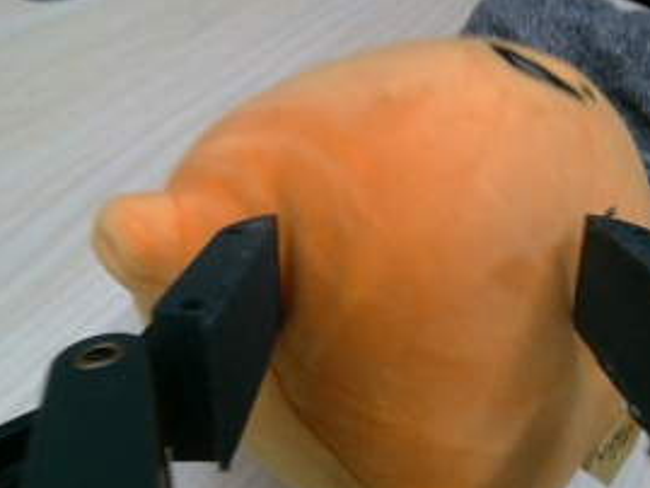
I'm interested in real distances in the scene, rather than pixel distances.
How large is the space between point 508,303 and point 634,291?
2.1 cm

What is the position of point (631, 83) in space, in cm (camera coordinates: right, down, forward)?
(14.9, -7.8, 23.7)

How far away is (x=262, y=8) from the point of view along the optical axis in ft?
1.061

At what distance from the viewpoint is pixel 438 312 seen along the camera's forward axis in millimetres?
95

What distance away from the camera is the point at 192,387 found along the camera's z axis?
2.76 inches

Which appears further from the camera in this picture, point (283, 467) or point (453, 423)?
point (283, 467)

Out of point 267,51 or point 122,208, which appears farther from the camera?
point 267,51

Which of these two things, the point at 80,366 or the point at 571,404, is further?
the point at 571,404

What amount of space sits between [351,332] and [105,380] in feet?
0.152

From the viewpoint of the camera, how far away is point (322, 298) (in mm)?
97

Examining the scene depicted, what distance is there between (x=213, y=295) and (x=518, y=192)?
0.065m

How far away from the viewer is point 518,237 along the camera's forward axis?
0.298 feet

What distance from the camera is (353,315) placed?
4.05 inches

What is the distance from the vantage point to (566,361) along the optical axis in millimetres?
95

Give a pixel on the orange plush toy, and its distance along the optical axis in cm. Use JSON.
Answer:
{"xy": [407, 274], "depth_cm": 10.5}

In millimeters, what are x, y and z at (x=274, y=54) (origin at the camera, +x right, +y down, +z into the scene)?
(-28, -106, 296)

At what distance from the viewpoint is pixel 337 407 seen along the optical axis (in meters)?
0.106

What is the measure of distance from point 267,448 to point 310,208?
0.061 m
